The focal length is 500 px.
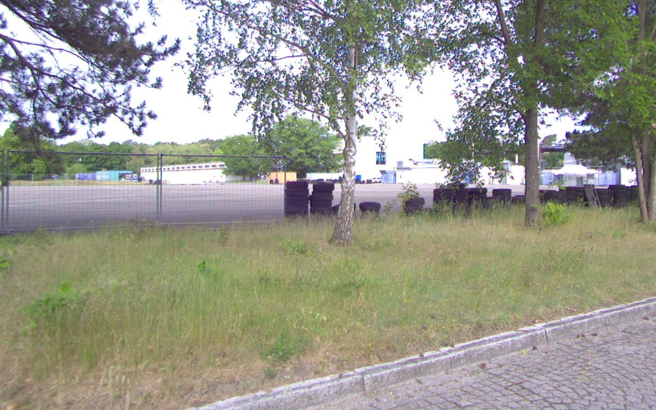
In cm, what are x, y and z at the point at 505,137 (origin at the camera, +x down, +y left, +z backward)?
(-171, -463, -1304)

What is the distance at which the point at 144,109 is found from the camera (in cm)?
1047

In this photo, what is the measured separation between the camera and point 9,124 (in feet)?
30.3

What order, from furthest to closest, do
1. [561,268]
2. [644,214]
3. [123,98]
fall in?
[644,214] → [123,98] → [561,268]

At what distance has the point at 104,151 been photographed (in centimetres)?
1239

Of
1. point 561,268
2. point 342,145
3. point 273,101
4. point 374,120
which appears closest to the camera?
point 561,268

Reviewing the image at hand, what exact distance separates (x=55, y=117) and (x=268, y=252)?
560 centimetres

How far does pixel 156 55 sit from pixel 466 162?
31.3ft

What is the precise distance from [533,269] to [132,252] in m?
5.59

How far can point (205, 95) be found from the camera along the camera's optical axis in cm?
983

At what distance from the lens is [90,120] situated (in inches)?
387

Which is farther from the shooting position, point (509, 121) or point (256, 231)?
point (509, 121)

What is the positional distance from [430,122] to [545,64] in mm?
5071

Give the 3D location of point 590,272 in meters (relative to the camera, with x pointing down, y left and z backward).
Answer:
(0.86, -3.50, -6.84)

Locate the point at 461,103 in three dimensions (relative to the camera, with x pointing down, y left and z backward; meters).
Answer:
(-2.58, -3.52, -13.06)

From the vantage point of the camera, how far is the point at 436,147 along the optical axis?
15.2 metres

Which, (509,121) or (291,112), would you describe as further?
(509,121)

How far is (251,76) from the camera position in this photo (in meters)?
9.90

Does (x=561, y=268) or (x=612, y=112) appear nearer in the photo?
(x=561, y=268)

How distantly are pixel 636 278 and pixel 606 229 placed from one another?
4412 mm

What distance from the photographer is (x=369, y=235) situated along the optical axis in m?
9.80

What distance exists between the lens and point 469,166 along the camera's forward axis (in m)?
15.6

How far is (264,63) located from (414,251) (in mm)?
5074
